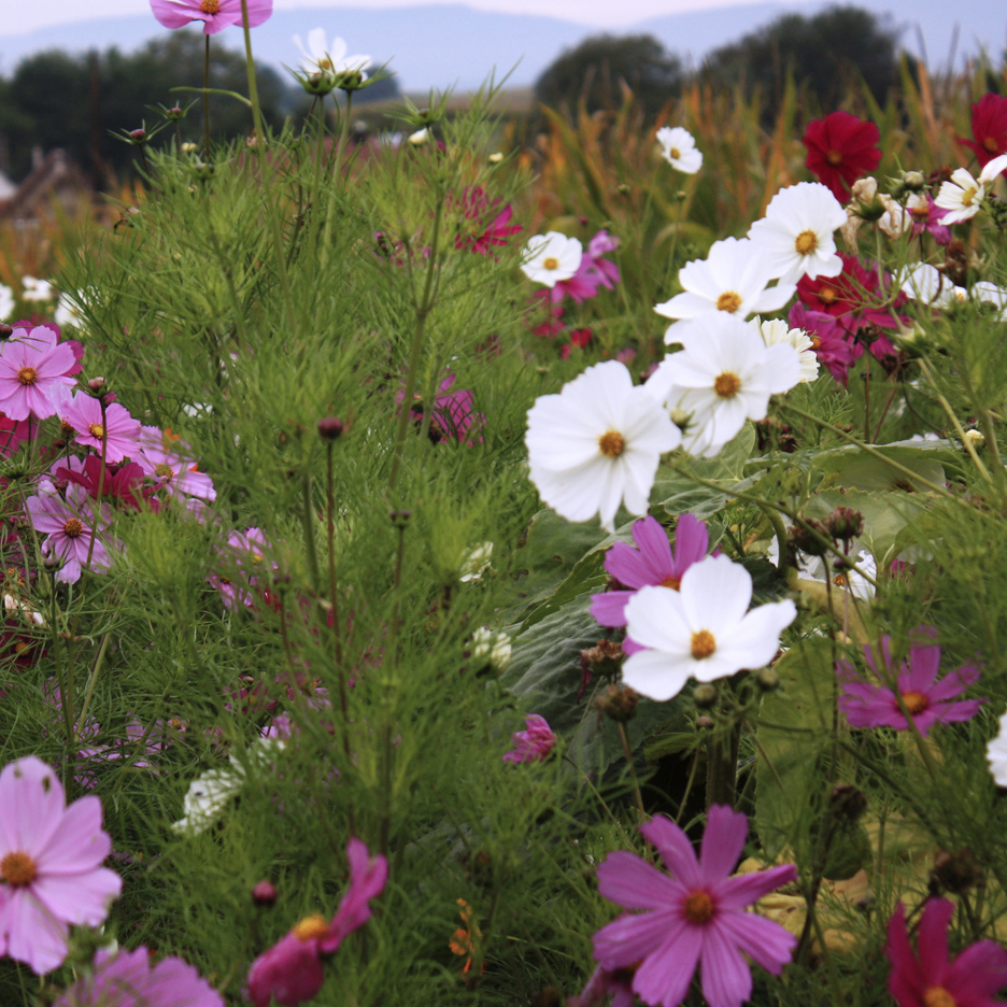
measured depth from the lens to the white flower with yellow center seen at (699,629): 63.7 cm
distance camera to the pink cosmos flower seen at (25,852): 60.3 cm
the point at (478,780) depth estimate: 66.4 cm
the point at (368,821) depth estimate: 64.3 cm
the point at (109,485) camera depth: 90.8 cm
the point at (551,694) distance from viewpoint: 83.8 cm
